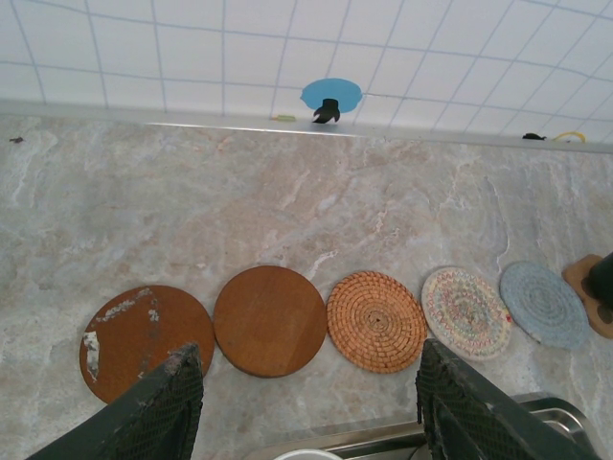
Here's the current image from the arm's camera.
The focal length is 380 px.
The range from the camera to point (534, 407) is 14.2 inches.
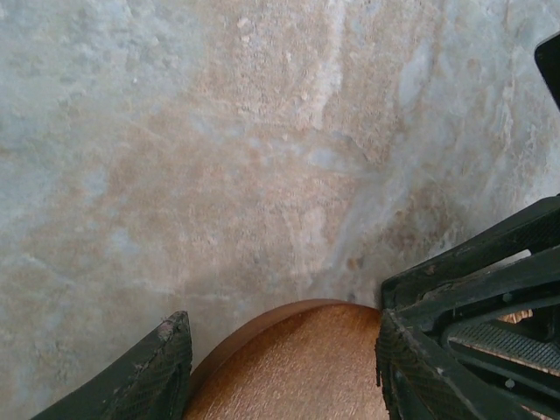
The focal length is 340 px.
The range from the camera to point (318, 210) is 4.8 inches.
